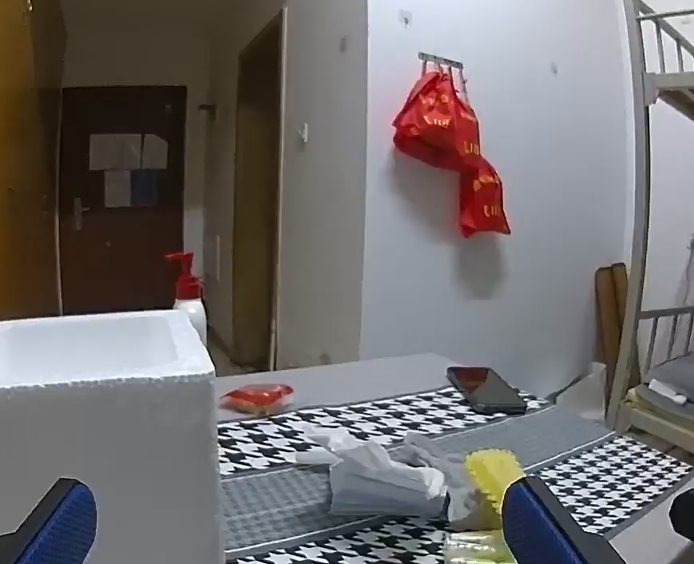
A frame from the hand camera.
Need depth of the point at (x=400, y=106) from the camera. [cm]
I'd estimate 163.3 centimeters.
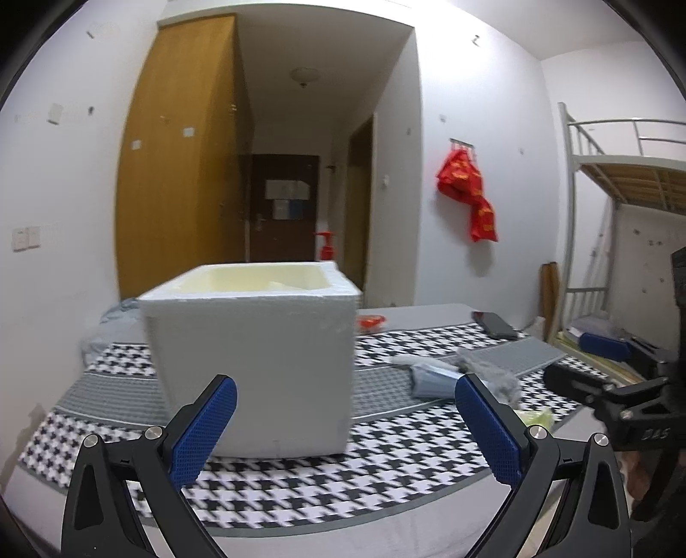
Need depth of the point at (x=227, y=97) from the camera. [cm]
I'd estimate 137.9 centimeters.
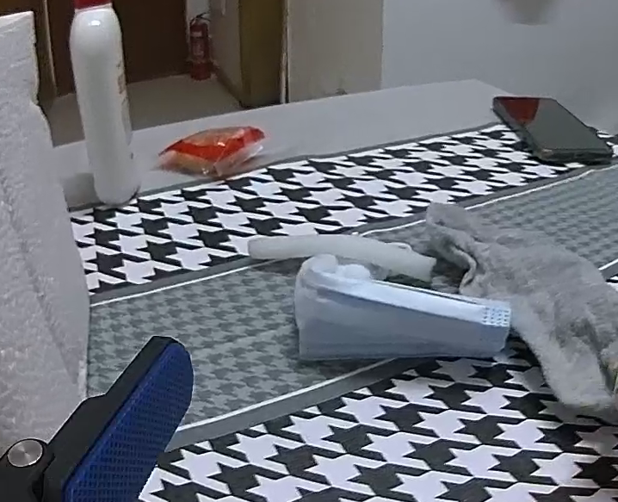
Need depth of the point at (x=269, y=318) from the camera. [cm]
I'd estimate 27.8 centimeters.
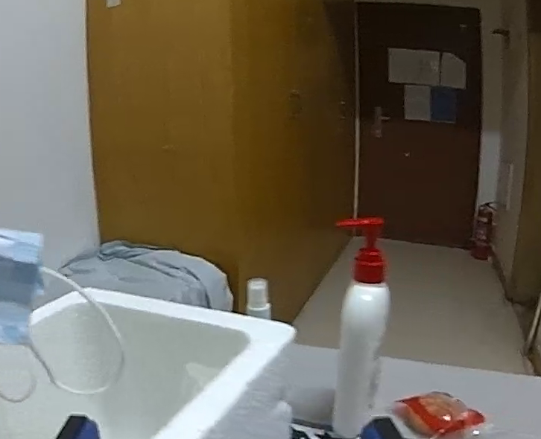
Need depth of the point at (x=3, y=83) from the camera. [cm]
I'd estimate 120.2 centimeters.
